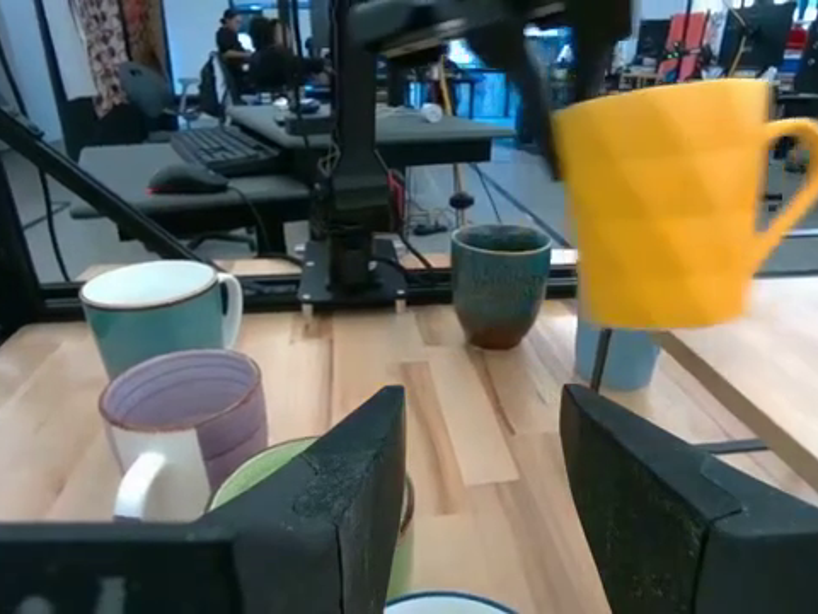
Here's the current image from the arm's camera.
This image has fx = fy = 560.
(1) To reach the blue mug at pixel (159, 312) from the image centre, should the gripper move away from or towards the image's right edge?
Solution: away from
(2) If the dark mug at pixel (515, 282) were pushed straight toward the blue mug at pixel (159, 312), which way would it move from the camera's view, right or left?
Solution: left
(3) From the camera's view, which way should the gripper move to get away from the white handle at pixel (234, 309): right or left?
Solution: right
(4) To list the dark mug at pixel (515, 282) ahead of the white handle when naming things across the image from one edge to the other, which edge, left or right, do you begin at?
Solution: right
